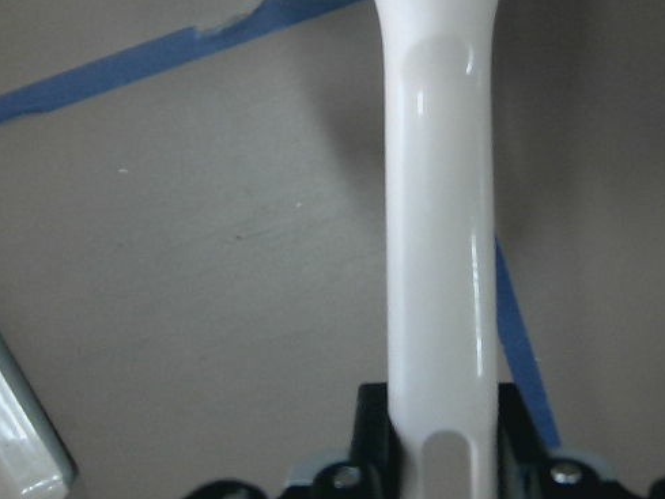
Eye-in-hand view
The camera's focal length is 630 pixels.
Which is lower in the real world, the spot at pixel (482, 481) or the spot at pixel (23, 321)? The spot at pixel (23, 321).
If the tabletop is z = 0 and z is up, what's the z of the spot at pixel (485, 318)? About 7.5 centimeters.
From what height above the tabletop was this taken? About 19.7 centimeters.
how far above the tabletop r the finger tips About 6.3 centimeters.
